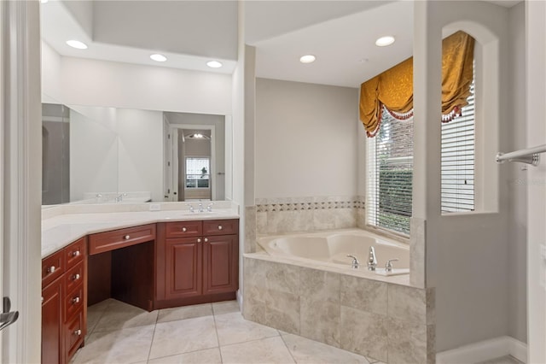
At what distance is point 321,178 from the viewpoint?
3.35m

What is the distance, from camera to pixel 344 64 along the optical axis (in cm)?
272

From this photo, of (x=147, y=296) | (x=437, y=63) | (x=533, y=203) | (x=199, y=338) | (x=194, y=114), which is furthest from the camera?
(x=194, y=114)

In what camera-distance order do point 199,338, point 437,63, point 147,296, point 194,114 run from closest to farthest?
1. point 437,63
2. point 199,338
3. point 147,296
4. point 194,114

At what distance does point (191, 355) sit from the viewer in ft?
6.06

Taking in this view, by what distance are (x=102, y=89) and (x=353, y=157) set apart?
9.77 ft

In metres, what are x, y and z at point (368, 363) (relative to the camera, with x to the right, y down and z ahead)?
(0.64, 1.20, 1.76)

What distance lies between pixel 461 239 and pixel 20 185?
222cm

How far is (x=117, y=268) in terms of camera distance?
8.80ft

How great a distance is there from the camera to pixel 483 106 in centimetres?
190

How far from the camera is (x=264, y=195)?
3160 millimetres

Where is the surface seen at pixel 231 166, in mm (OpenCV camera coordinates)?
(-480, -183, 3072)

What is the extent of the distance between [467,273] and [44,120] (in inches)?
134

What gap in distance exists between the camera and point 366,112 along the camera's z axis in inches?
128

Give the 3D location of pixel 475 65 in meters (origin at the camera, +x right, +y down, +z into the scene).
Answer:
(1.51, -0.87, 1.97)

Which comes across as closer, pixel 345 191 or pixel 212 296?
pixel 212 296

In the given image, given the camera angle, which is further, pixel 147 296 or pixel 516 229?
pixel 147 296

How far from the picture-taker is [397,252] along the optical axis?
2658mm

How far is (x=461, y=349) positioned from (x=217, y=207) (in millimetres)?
2445

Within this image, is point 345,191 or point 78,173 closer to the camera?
point 78,173

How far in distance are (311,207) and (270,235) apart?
637mm

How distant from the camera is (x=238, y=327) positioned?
2.19m

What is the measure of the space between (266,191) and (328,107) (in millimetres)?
1331
